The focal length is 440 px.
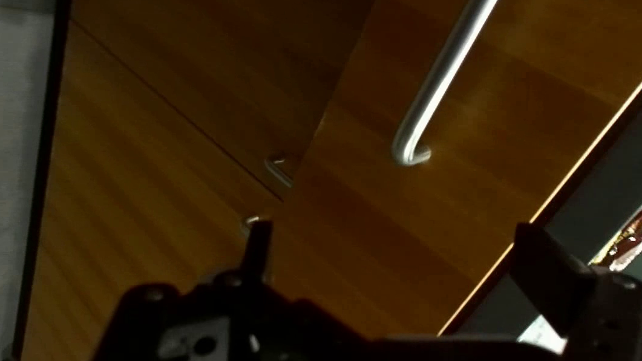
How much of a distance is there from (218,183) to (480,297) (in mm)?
356

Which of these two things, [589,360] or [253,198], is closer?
[589,360]

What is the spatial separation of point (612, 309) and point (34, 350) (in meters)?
1.302

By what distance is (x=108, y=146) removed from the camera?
72.6 cm

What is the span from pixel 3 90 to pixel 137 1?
0.397 m

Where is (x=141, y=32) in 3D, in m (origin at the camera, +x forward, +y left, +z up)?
(0.631, 0.255, 0.210)

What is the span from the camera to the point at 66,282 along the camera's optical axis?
90.5cm

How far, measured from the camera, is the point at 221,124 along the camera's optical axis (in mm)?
568

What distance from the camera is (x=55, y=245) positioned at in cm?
90.5

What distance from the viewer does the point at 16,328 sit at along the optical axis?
1169mm

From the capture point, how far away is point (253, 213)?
1.822 feet

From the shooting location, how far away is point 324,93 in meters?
0.471

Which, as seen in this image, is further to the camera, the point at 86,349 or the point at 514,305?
the point at 86,349

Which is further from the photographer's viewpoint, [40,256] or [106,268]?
[40,256]

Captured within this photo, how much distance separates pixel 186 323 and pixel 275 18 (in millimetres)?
440

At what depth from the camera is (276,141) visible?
51.9cm

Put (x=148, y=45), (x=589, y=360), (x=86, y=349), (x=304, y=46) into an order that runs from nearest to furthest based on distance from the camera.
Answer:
(x=589, y=360) < (x=304, y=46) < (x=148, y=45) < (x=86, y=349)

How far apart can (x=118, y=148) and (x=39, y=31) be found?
0.972 feet

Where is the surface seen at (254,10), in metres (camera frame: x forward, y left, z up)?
(0.505, 0.075, 0.192)

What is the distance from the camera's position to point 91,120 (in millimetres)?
742

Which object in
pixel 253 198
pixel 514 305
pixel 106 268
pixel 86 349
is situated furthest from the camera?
pixel 86 349

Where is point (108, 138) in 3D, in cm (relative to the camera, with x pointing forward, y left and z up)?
(72.4, 34.9, 6.9)

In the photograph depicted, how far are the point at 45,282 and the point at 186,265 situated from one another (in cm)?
52.8
